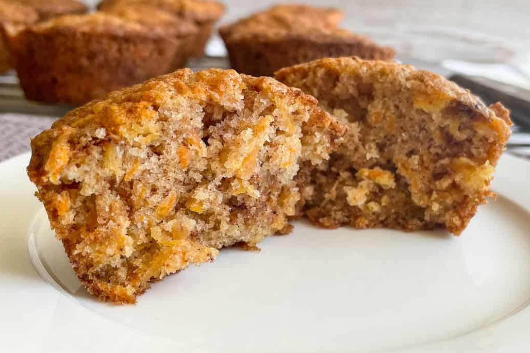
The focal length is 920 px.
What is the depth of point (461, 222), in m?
0.226
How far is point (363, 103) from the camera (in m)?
0.230
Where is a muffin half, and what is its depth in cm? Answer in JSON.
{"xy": [176, 172], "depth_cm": 20.1}
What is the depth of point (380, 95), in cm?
22.7
